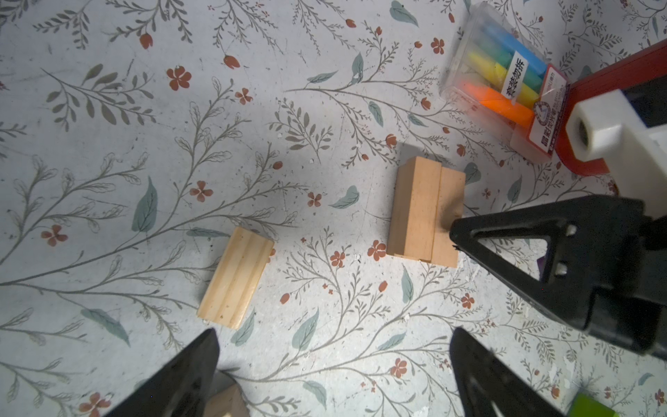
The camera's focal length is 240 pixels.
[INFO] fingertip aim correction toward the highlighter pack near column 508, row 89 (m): 0.17 to the right, 0.08 up
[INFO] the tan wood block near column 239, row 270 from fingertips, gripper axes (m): 0.06 to the left, 0.02 down, 0.07 forward
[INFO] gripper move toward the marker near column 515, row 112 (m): 0.19 to the right, 0.06 up, 0.19 forward
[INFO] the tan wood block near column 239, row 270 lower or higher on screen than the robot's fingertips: higher
